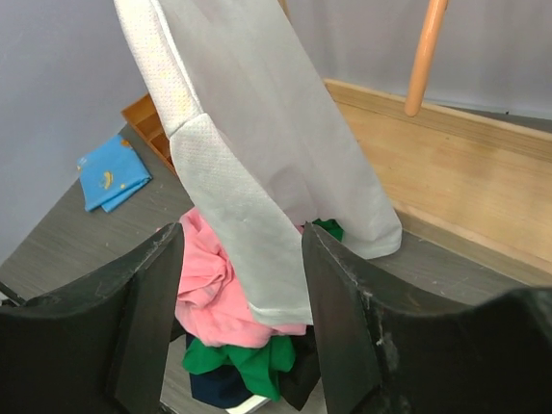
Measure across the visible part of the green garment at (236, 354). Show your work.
Actual size ≈ 12.6 cm
Opposite edges: (193, 340), (288, 371)
Apparent size = √((288 - 193)² + (371 - 340)²) = 100 px
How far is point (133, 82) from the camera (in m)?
1.070
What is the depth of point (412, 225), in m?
0.589
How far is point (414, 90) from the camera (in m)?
0.269
